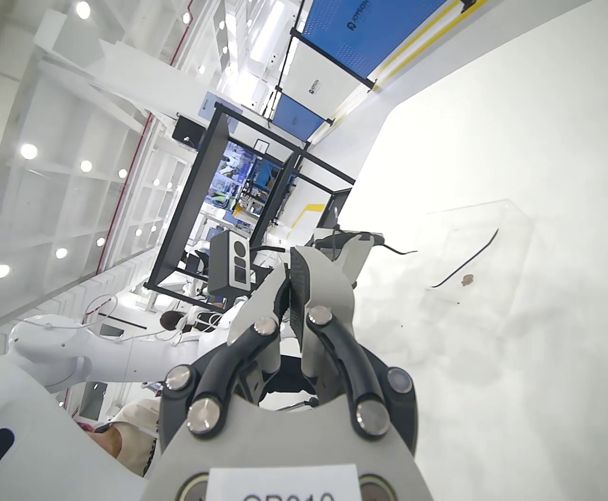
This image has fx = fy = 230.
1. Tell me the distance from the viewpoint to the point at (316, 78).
In this image, the depth of the point at (316, 78) is roughly 2.646 meters.
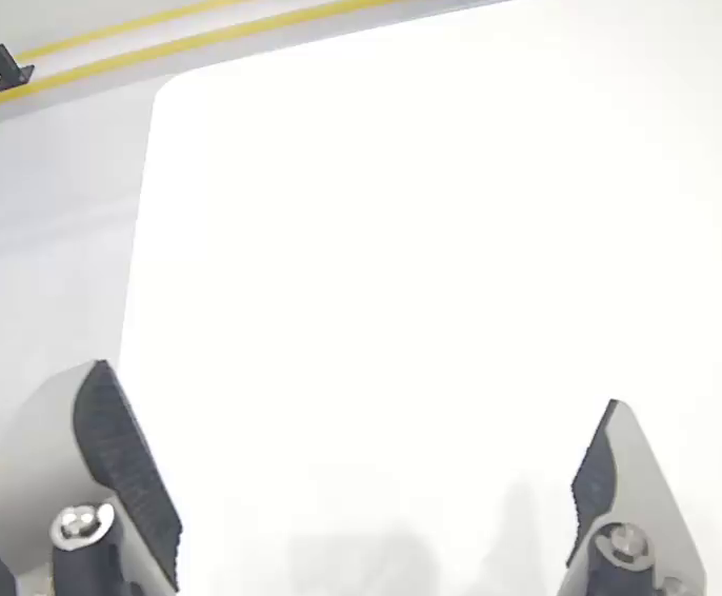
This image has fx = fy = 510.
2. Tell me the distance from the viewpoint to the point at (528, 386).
In this image, the depth of the point at (528, 386) is roughly 0.196 meters.
